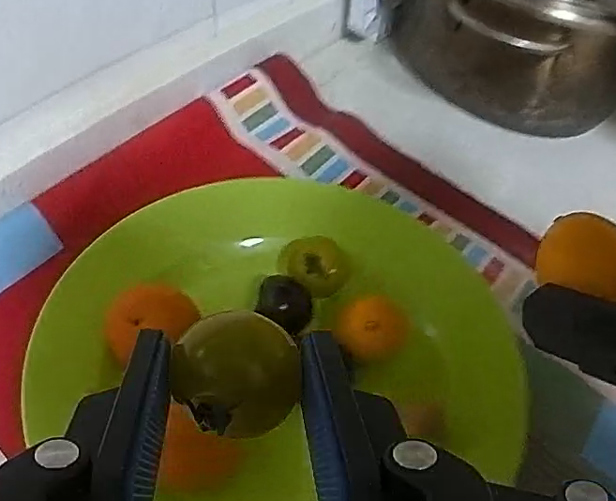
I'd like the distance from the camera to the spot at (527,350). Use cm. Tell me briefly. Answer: Measured from the camera, the spot at (527,350) is 28.2 centimetres away.
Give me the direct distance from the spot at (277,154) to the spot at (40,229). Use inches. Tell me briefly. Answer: The distance of the spot at (277,154) from the spot at (40,229) is about 5.8 inches.
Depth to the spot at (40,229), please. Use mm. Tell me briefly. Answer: The distance between the lens and the spot at (40,229) is 276 millimetres.
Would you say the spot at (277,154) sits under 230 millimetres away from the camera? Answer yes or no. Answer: No
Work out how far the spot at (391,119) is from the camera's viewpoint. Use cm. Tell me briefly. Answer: The estimated depth of the spot at (391,119) from the camera is 38.8 centimetres.
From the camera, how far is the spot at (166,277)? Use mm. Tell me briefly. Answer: The camera sees the spot at (166,277) at a depth of 276 millimetres.
